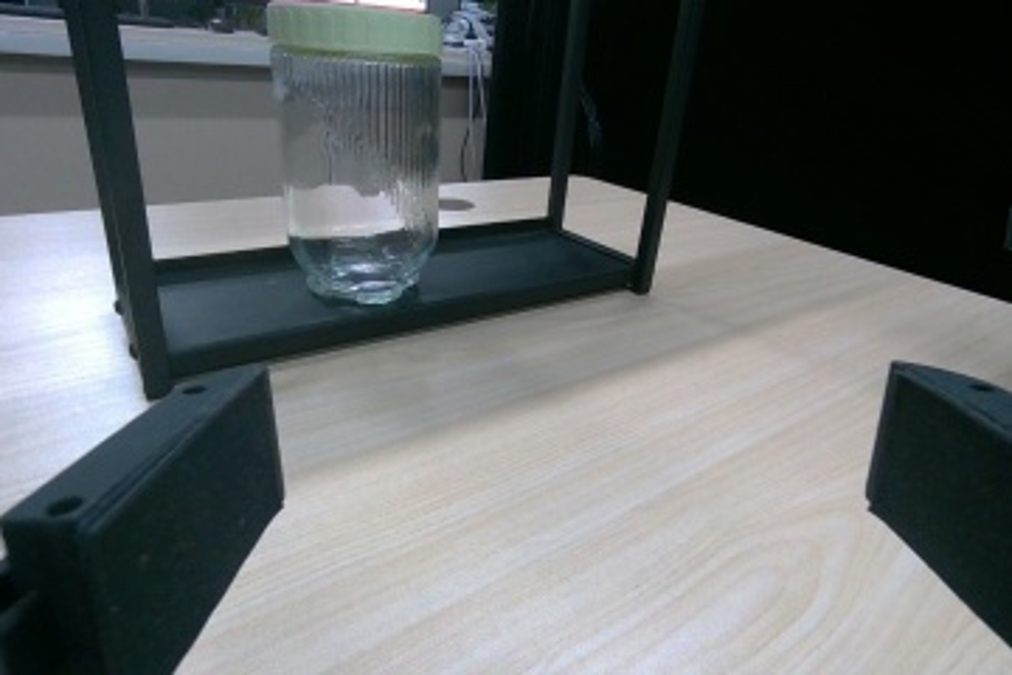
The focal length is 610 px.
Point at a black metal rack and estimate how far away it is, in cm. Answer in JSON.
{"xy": [223, 310], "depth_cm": 30.5}
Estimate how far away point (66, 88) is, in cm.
133.5
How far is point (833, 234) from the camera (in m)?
0.915
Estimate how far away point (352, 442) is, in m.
0.238
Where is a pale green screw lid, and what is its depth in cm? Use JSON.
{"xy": [349, 37], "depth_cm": 25.4}
